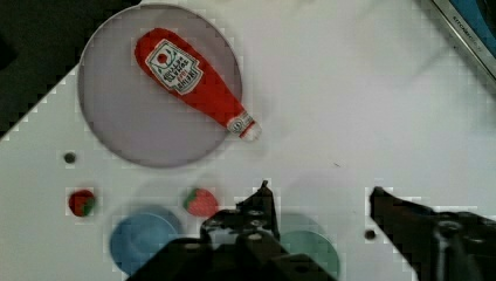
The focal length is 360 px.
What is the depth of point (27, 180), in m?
0.55
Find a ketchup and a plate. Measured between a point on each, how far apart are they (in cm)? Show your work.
Ketchup: pixel (192, 79), depth ≈ 50.7 cm
Plate: pixel (123, 128), depth ≈ 54.4 cm
Offset across the image ≈ 12.9 cm
Depth offset = 54.4 - 50.7 = 3.7 cm
Total distance = √(offset across the image² + depth offset²) = √(12.9² + 3.7²) = 13.4 cm
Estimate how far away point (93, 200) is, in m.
0.55
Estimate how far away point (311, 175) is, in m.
0.56
